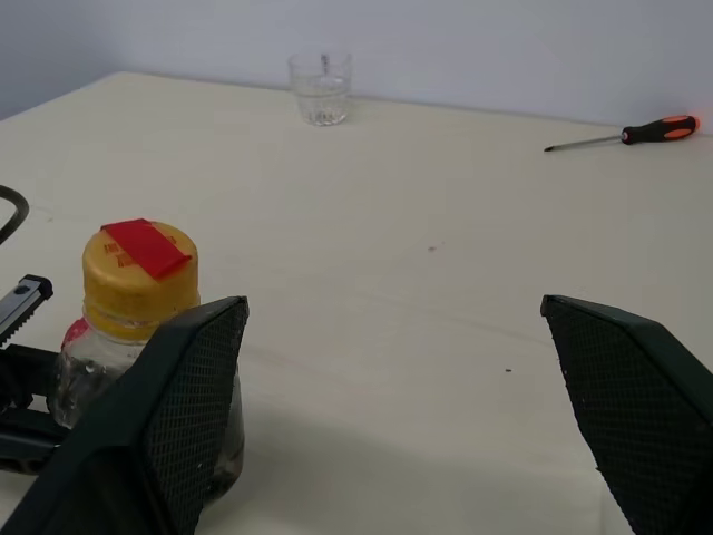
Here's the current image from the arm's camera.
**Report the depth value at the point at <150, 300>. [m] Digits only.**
0.138

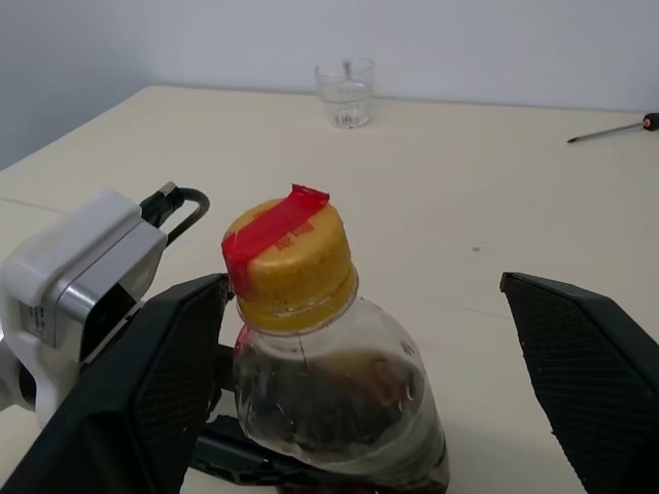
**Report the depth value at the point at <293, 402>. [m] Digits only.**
0.112

